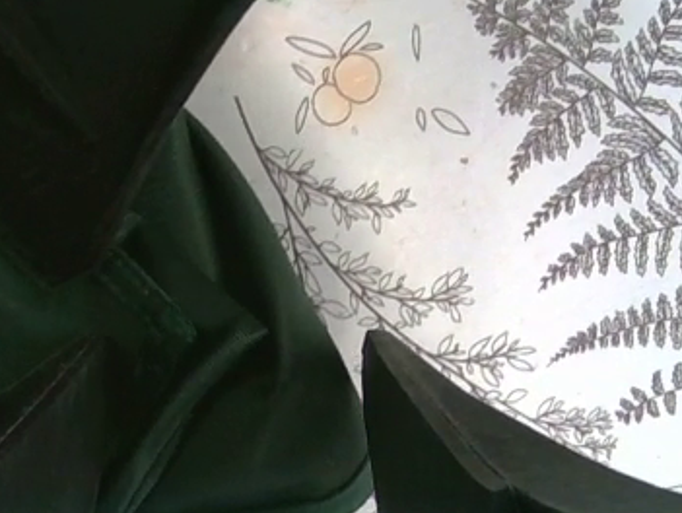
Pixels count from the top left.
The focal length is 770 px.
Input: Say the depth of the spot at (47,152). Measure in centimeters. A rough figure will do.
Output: I'd say 11 centimeters.
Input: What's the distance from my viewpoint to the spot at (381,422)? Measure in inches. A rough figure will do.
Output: Roughly 5 inches.
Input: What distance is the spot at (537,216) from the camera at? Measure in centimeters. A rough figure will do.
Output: Depth: 17 centimeters.
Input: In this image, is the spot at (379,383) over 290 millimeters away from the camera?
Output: No
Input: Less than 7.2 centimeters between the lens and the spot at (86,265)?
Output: No
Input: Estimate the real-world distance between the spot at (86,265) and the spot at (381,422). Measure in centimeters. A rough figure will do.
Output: They're about 6 centimeters apart.
